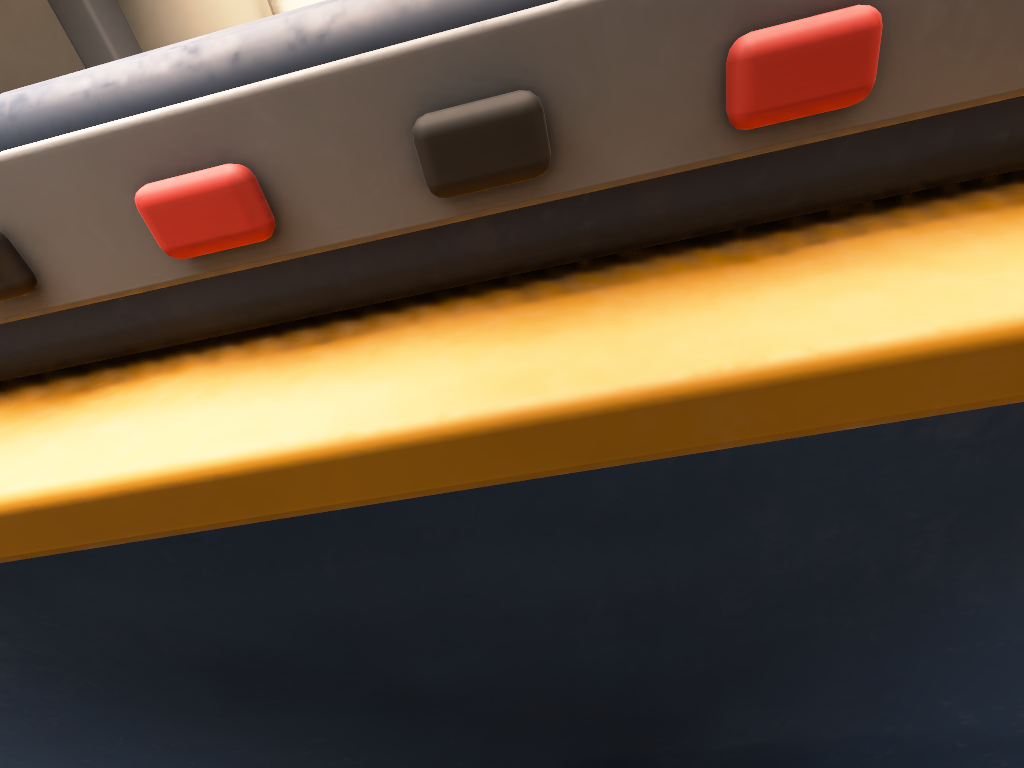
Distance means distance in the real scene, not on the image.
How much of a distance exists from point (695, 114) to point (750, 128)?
5.3cm

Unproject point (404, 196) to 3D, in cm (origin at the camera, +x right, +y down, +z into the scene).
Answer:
(-11.3, -19.8, 54.8)

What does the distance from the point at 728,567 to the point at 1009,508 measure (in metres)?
0.445

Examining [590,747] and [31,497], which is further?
[590,747]

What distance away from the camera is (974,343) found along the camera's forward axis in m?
0.402

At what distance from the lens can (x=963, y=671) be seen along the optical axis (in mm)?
1093

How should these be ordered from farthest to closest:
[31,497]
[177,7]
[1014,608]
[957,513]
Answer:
1. [177,7]
2. [1014,608]
3. [957,513]
4. [31,497]

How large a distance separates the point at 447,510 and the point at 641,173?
581 mm

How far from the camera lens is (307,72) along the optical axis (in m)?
0.491

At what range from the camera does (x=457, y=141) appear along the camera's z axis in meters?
0.492

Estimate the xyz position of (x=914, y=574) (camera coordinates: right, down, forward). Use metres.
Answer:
(0.718, 0.340, 0.928)

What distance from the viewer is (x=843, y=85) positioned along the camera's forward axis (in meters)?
0.465

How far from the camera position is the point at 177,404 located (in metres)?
0.597

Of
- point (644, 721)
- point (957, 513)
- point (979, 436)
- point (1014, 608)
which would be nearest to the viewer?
point (979, 436)

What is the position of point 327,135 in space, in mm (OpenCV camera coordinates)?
(-184, -247, 517)

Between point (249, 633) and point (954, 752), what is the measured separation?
1.691 meters

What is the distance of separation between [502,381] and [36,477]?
482 millimetres

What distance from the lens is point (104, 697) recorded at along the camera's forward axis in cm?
118.1

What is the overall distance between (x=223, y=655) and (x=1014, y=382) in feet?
4.380

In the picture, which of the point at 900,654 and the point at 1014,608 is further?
the point at 900,654

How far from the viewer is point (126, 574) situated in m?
0.947

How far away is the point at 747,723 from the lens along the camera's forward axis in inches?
47.98
